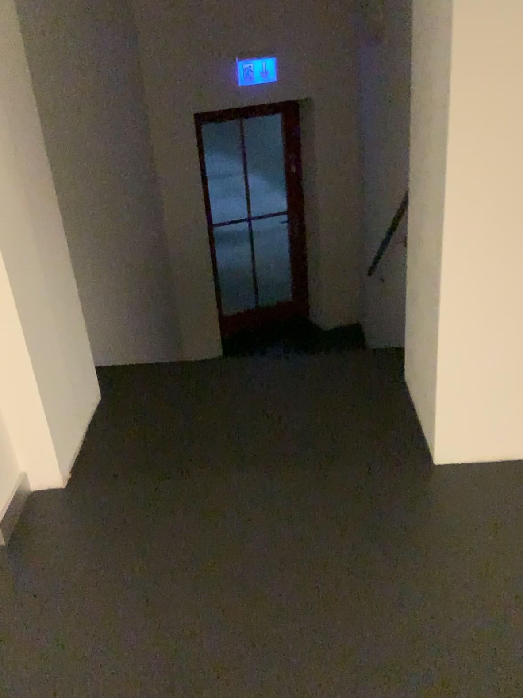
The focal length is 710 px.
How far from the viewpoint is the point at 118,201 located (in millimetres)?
4186

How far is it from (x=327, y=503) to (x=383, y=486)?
0.63 ft

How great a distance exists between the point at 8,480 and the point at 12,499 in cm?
8

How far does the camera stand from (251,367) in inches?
118

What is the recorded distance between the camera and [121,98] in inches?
181

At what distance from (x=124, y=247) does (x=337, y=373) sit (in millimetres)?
2004

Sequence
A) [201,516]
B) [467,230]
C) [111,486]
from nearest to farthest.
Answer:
[467,230] < [201,516] < [111,486]

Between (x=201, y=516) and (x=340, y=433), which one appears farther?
(x=340, y=433)

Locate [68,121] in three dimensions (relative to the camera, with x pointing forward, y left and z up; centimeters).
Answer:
(336, 91, 107)

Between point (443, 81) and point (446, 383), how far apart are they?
2.83ft

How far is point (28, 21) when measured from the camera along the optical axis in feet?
8.00

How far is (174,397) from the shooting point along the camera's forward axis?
287cm

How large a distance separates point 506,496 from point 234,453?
0.90 metres

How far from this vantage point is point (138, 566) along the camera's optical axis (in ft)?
6.56

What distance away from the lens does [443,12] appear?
5.55 feet

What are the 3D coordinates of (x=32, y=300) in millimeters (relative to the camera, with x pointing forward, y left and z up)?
(2179, 700, 147)

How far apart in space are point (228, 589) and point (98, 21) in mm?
3344

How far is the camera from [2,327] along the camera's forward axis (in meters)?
2.05

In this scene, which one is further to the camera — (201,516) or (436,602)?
(201,516)

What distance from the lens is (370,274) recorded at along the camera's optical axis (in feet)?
14.2

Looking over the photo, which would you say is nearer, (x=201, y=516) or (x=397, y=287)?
(x=201, y=516)

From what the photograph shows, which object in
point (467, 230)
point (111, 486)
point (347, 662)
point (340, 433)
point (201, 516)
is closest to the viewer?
point (347, 662)

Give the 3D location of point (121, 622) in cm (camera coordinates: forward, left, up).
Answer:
(182, 36, -70)
